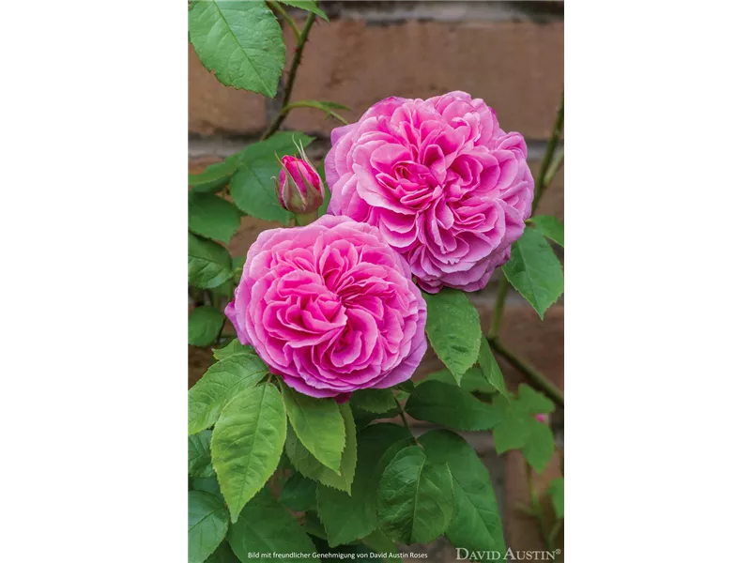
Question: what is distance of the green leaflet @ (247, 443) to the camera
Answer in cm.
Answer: Around 42.6 centimetres.

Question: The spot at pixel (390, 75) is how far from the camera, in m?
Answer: Estimated at 0.574 metres.

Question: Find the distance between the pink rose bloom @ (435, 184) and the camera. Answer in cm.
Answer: The depth is 45.8 centimetres.

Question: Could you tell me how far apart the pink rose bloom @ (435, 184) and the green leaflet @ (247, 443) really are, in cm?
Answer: Approximately 14.1 centimetres.

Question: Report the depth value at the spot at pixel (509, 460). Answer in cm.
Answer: Roughly 62.3 centimetres from the viewpoint.

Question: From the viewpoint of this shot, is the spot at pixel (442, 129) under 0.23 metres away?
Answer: no

